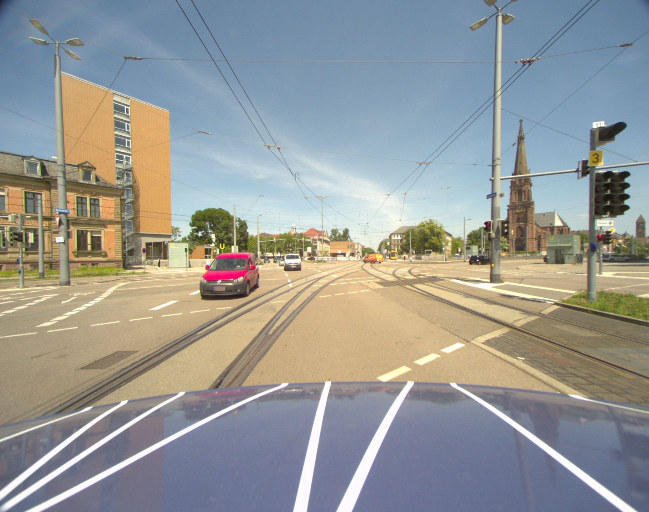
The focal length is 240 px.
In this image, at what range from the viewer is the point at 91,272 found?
2775 centimetres

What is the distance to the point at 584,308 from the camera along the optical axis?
6.43 m

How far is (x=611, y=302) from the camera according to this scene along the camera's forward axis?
713 centimetres

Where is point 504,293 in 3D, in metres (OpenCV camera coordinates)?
(7.32, 1.52, 9.74)

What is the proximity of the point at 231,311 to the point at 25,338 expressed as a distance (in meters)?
4.40

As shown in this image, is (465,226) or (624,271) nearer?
(624,271)

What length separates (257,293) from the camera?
11.5m

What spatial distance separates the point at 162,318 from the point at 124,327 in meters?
0.95

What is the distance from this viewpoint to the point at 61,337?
220 inches

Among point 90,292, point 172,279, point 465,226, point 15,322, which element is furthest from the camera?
point 465,226

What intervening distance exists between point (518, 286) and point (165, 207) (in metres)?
69.9

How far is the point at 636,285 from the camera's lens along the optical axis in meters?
12.5

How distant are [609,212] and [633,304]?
3229 mm

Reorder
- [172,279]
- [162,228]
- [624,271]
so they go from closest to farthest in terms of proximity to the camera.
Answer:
[172,279]
[624,271]
[162,228]

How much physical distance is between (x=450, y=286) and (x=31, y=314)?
16546 millimetres

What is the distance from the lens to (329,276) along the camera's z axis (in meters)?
19.6

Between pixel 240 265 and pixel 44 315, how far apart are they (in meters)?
6.20

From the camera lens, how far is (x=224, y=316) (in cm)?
710

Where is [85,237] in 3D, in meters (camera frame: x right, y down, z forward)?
(-29.70, -2.25, 30.87)

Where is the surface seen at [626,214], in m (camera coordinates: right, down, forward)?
(7.27, -1.01, 5.77)

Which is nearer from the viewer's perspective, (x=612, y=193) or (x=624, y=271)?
(x=612, y=193)

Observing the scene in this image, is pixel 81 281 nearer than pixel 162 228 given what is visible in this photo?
Yes

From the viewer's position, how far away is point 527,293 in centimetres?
952
